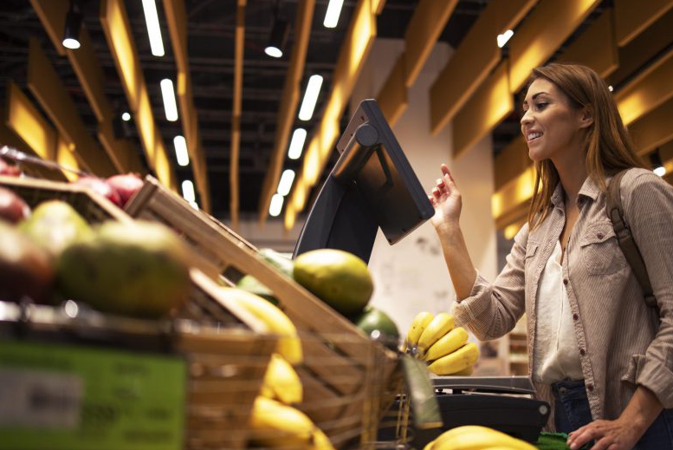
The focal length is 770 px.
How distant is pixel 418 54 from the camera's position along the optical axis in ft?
20.6

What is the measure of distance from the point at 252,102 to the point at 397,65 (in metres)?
4.23

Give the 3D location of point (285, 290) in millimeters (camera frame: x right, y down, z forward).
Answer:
(-74, 95, 1120)

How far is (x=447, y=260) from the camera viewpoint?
2.25 metres

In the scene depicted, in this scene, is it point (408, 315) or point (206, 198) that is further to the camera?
point (206, 198)

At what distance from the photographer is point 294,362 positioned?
99cm

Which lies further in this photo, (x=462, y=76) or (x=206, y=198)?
(x=206, y=198)

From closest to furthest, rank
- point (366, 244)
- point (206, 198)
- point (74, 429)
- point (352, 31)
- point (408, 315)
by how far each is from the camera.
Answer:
point (74, 429)
point (366, 244)
point (352, 31)
point (408, 315)
point (206, 198)

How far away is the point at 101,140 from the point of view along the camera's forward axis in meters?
9.00

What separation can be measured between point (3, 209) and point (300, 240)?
1.03m

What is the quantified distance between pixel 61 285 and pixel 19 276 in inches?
2.2

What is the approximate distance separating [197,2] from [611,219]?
22.1 feet

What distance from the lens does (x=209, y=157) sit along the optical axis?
13421mm

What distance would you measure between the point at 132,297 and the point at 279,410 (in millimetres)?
267

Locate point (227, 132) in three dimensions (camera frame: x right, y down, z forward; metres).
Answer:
(-1.70, -1.44, 12.04)

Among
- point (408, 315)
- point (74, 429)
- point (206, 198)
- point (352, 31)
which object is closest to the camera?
point (74, 429)

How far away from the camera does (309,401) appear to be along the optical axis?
3.38 feet

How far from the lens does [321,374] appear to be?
39.9 inches

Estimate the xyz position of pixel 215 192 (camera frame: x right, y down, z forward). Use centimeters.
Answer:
(-230, -62, 1465)

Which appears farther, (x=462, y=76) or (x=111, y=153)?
(x=111, y=153)

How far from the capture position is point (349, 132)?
191cm

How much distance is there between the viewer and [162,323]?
0.69 meters

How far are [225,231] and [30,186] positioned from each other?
0.39 meters
